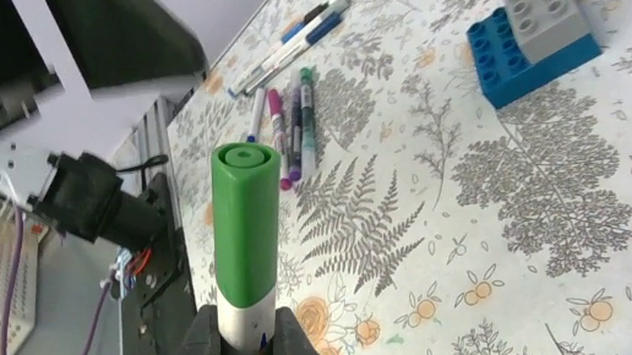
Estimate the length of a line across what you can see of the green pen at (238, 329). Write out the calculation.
True span ≈ 1.2 cm
Endpoints: (219, 329), (273, 329)
Apparent span = 273 − 219 = 54 px
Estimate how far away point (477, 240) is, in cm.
31.6
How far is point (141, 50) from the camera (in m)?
0.18
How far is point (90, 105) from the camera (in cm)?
85.3
